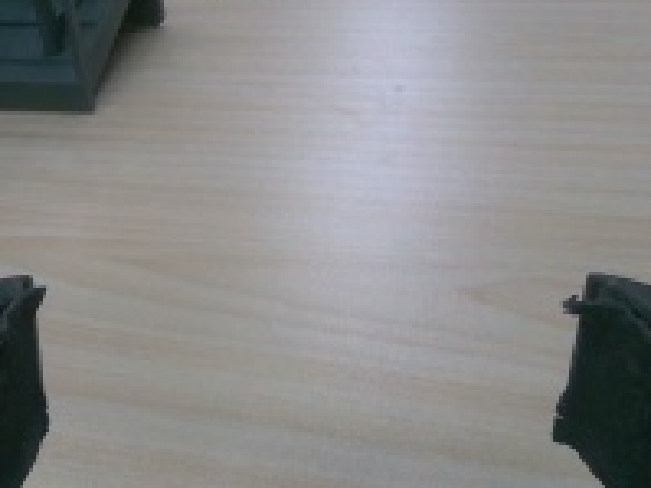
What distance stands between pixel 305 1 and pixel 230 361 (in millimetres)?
251

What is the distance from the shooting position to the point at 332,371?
0.170 meters

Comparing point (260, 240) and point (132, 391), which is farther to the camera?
point (260, 240)

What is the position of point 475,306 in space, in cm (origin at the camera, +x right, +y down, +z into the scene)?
(3.8, 1.6, 18.8)

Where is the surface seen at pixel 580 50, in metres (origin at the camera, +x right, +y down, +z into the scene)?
(0.104, -0.080, 0.310)

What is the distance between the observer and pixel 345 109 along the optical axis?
275 millimetres

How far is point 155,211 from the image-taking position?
22.3cm

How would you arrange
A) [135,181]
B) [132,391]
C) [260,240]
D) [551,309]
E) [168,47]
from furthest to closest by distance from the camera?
[168,47], [135,181], [260,240], [551,309], [132,391]

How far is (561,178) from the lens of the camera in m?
0.234

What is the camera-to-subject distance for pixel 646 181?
0.762 feet

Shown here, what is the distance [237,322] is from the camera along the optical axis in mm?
183

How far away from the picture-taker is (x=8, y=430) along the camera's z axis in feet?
0.260

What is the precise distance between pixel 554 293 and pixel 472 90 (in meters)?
0.118

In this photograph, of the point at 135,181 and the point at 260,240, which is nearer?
the point at 260,240

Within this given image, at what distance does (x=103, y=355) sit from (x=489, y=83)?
0.190 metres

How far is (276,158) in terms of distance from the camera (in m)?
0.247

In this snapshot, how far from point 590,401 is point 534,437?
6.9cm

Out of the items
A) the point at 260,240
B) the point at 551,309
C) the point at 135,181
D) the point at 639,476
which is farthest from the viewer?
the point at 135,181

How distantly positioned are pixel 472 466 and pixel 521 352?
37 millimetres

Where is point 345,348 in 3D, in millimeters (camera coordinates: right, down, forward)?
(4, 26, 176)

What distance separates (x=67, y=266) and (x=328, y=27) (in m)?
0.193

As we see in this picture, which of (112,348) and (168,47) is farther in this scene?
(168,47)

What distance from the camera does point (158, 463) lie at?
0.486 ft
